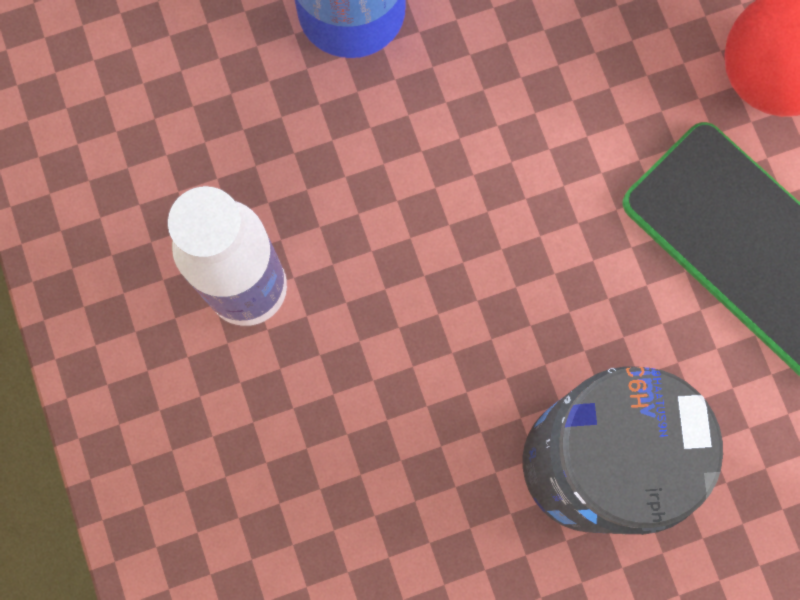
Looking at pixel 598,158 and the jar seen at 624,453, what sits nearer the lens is the jar seen at 624,453.
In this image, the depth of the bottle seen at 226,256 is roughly 47.2 cm.
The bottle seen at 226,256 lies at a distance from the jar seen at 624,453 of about 18.2 cm.
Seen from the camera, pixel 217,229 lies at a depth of 46.5 cm.
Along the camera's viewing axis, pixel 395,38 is 61.9 cm out.
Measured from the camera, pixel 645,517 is 43.7 cm away.
